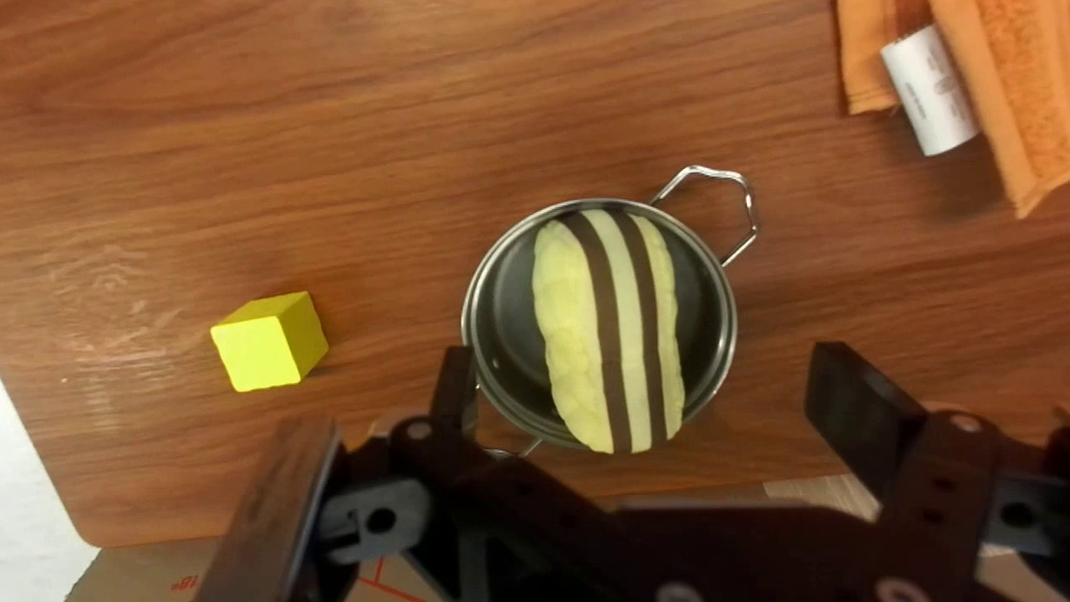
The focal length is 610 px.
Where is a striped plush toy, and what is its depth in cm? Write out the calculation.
Pixel: (603, 285)
Endpoints: (597, 210), (618, 452)
Span in the image = √((618 − 597)² + (452 − 210)²) = 243 px
Real span ≈ 8.4 cm
Depth = focal length × real span ÷ span in the image = 610 × 8.4 ÷ 243 = 21.1 cm
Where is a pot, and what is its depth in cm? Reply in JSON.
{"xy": [499, 327], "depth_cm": 25.7}
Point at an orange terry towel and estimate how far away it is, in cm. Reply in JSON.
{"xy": [1005, 34], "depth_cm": 18.7}
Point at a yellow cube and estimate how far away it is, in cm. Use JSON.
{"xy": [269, 339], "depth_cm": 24.5}
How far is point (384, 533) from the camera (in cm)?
11.5
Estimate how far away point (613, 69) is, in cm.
22.7
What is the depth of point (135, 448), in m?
0.309
